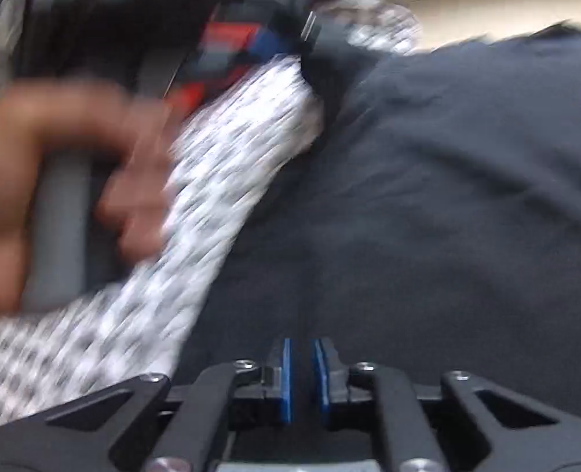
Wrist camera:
From where the picture was taken, pixel 270,252 is about 24.5 cm away.
From the viewpoint of this photo, pixel 404,335 is 17.3 cm away.
The z-distance from the camera to pixel 488,14 is 152.5 cm.
Relative to the camera, pixel 237,256 sits at a depth of 25.5 cm.
